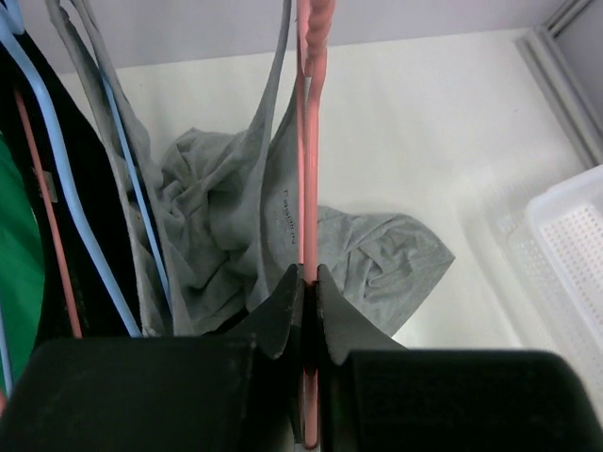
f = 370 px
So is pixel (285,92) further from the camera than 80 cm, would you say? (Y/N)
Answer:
N.
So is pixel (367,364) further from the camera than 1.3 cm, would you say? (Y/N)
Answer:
Y.
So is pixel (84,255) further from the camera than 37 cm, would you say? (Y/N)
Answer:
N.
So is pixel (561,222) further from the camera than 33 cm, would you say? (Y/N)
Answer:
Y.
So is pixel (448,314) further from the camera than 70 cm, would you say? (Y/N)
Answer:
N.
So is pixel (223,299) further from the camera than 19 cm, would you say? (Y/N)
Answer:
Y.
